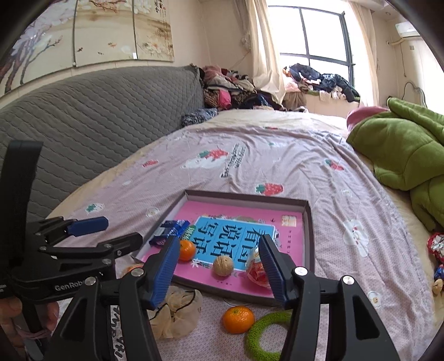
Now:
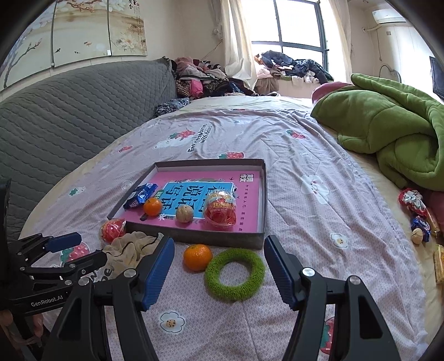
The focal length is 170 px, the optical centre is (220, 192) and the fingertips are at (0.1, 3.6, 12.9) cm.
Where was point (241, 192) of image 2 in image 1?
[284, 240]
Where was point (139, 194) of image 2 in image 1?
[169, 234]
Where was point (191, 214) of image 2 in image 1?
[231, 268]
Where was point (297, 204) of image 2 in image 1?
[339, 256]
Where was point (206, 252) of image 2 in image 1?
[249, 317]
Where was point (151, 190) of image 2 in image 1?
[182, 228]
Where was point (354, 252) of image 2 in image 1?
[384, 310]
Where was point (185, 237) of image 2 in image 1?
[223, 293]
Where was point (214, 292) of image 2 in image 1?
[255, 357]
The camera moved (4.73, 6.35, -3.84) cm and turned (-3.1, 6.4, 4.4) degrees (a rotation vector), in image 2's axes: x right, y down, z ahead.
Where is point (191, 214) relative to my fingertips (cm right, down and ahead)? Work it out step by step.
Same point in image 1: (231, 268)
Lens distortion: too large to triangulate
Estimated depth ≈ 28.4 cm
Right of the camera = (x - centre x) × depth / focal length = (191 - 220) × 28.4 / 170 = -4.8 cm
Down from the camera = (y - centre y) × depth / focal length = (214 - 192) × 28.4 / 170 = 3.7 cm
Offset = (right, down, depth) - fingertips = (-4.8, 3.7, 28.4) - (0.1, 3.6, 12.9) = (-4.9, 0.1, 15.5) cm
Would the fingertips close on that exact spot? no
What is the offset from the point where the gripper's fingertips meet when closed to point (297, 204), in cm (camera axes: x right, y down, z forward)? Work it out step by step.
Same point in image 1: (339, 256)
Lens distortion: too large to triangulate
Estimated depth ≈ 29.9 cm
Right of the camera ≈ 14.5 cm
Down from the camera ≈ 2.2 cm
Offset = (right, down, depth) - fingertips = (14.5, 2.2, 29.9) - (0.1, 3.6, 12.9) = (14.4, -1.4, 17.0) cm
Would the fingertips close on that exact spot? no
